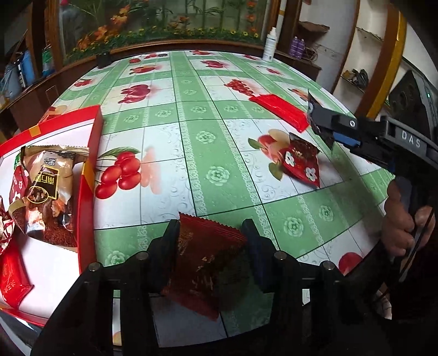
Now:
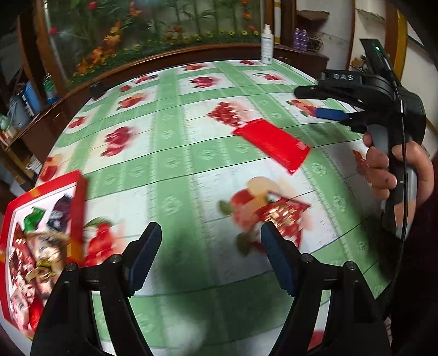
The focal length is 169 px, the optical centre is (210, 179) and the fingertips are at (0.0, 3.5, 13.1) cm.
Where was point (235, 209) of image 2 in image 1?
[262, 145]
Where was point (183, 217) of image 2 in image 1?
[218, 146]
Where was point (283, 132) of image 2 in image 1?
[292, 105]
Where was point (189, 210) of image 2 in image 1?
[224, 142]
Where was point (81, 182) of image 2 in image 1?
[99, 117]
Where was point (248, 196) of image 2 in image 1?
[271, 139]
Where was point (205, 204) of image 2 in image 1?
[236, 139]
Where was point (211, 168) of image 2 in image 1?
[236, 117]
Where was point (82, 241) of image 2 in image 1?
[96, 170]
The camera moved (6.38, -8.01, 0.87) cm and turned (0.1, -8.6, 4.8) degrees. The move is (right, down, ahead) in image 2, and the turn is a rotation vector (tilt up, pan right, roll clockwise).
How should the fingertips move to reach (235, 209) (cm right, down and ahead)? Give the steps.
Same point in image 1: (262, 145)
Lens distortion: small
Without the rotation = (262, 145) rotated by (-0.1, 8.6, -4.8) degrees = (288, 138)
Parallax in y = 138 - 209 = -71 px
Pixels from centre = 138 - 179 = -41 px
Depth = (focal length · move down - pixels from centre · move ahead) / parallax = (169 · (-8.01) - (-41) · 0.87) / (-71) = (-1353.69 - (-35.67)) / (-71) = -1318.02 / (-71) = 18.6 cm
Right of the camera = (x - centre x) · depth / focal length = (235 - 210) · 18.6 / 169 = 2.8 cm
Down from the camera = (y - centre y) · depth / focal length = (209 - 179) · 18.6 / 169 = 3.3 cm
From the fingertips = (right, down, depth) - fingertips = (2.8, 3.3, 18.6) - (0.0, 3.5, 13.1) = (2.8, -0.2, 5.5) cm
Is that point where the fingertips would close? no
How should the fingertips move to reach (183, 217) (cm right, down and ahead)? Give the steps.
Same point in image 1: (218, 146)
Lens distortion: small
Without the rotation = (218, 146) rotated by (-0.1, 8.6, -4.8) degrees = (241, 144)
Parallax in y = 144 - 217 = -73 px
Pixels from centre = 144 - 179 = -35 px
Depth = (focal length · move down - pixels from centre · move ahead) / parallax = (169 · (-8.01) - (-35) · 0.87) / (-73) = (-1353.69 - (-30.45)) / (-73) = -1323.24 / (-73) = 18.1 cm
Right of the camera ≈ -3.1 cm
Down from the camera ≈ 4.2 cm
From the fingertips = (right, down, depth) - fingertips = (-3.1, 4.2, 18.1) - (0.0, 3.5, 13.1) = (-3.1, 0.7, 5.0) cm
Is that point where the fingertips would close? no
